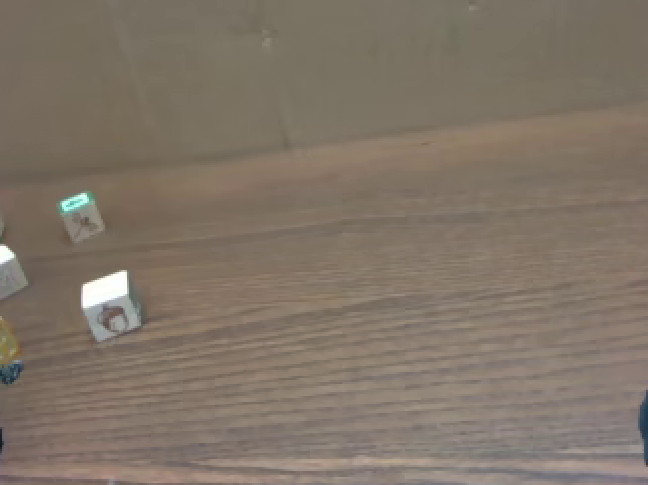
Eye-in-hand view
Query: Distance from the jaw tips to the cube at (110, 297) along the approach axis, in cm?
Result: Around 27.2 centimeters forward.
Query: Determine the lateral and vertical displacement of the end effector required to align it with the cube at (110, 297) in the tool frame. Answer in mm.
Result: It's 149 millimeters left and 182 millimeters down.
